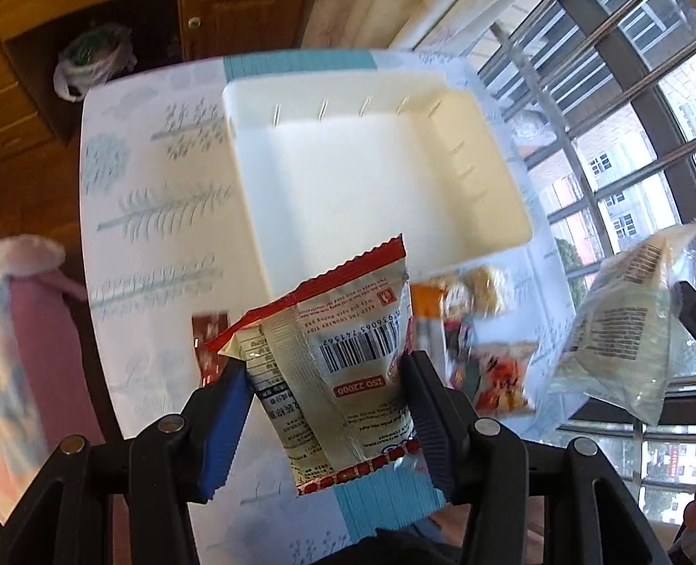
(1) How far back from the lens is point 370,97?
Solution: 16.3 in
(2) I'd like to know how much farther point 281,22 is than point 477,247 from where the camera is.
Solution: 12.3 in
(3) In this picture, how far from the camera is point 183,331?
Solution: 13.4 in
